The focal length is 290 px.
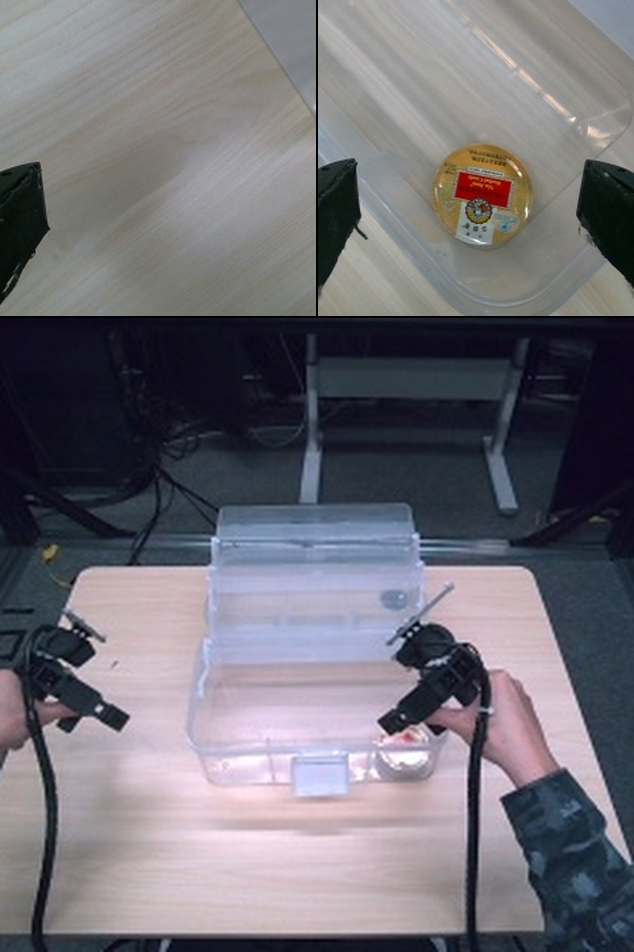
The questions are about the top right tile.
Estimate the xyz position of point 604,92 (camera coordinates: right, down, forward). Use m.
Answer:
(0.100, -0.052, 0.238)

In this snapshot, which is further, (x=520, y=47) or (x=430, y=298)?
(x=520, y=47)

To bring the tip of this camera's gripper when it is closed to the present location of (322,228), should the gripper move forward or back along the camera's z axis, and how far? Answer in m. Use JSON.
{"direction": "back", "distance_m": 0.046}

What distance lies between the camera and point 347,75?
229 millimetres

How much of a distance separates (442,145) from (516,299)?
0.130 meters

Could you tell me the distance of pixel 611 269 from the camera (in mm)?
225

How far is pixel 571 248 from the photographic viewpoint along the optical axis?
0.225 m

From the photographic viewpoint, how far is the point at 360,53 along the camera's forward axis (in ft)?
0.759

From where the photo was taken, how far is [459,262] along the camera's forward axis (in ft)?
0.720

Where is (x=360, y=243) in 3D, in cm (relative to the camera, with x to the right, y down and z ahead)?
(-9.1, 6.7, 21.7)

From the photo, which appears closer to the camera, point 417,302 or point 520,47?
point 417,302

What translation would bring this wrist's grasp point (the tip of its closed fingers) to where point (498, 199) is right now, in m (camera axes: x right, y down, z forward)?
(0.019, 0.022, 0.084)

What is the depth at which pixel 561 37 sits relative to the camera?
24.1 centimetres

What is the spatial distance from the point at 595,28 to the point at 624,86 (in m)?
0.053

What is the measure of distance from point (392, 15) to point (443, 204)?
0.166 metres

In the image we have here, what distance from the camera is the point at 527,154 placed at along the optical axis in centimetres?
23.0

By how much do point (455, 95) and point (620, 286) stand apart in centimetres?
19.1

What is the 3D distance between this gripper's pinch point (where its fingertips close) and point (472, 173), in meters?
0.085

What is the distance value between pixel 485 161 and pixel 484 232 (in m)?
0.048

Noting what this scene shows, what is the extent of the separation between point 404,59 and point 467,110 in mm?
68

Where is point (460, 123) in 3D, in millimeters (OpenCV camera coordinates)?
(-13, -28, 230)

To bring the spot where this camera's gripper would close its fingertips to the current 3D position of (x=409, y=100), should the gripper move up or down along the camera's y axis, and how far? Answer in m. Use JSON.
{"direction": "up", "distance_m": 0.053}

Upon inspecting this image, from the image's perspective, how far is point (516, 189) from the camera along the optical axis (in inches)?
7.82

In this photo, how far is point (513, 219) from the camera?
0.641 feet
